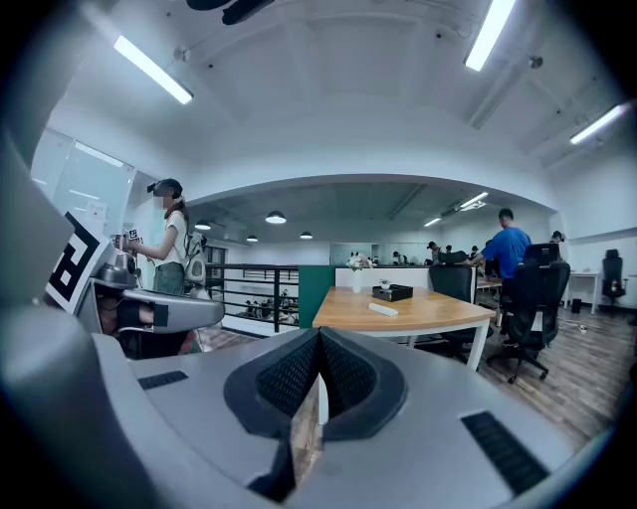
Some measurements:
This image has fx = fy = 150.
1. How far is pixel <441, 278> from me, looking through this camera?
1.37 meters.
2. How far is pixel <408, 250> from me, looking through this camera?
5.77 meters.
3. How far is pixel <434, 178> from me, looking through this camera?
1.60 meters.
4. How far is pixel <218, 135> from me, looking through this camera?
2.09 meters.
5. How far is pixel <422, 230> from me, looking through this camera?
5.73 meters.
